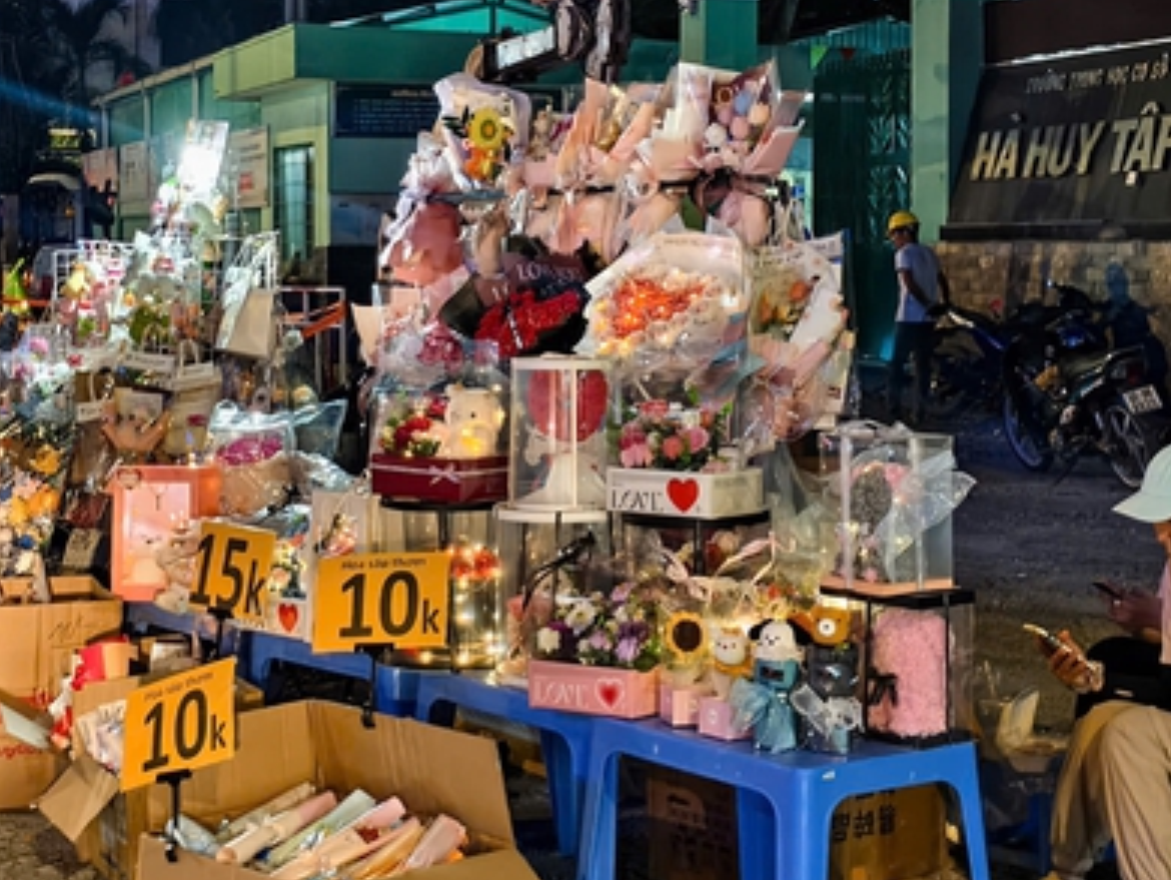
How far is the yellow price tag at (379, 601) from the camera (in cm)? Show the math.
Edges: (310, 601), (449, 601)
True size ≈ 36.7 cm
Size in pixels = 449 - 310 = 139 px
Focal length ≈ 2020 px
Distance = focal length × true size / size in pixels = 2020 × 36.7 / 139 = 533.3 cm
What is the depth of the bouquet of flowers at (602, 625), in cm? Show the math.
Edges: (530, 643), (659, 643)
True size ≈ 31.9 cm
Size in pixels = 659 - 530 = 129 px
Distance = focal length × true size / size in pixels = 2020 × 31.9 / 129 = 499.5 cm
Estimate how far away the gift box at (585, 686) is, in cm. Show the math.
Edges: (527, 684), (658, 696)
True size ≈ 31.8 cm
Size in pixels = √((658 - 527)² + (696 - 684)²) = 132 px
Distance = focal length × true size / size in pixels = 2020 × 31.8 / 132 = 486.6 cm
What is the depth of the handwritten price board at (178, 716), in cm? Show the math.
Edges: (233, 660), (124, 791)
True size ≈ 41.8 cm
Size in pixels = √((233 - 124)² + (791 - 660)²) = 170 px
Distance = focal length × true size / size in pixels = 2020 × 41.8 / 170 = 496.7 cm
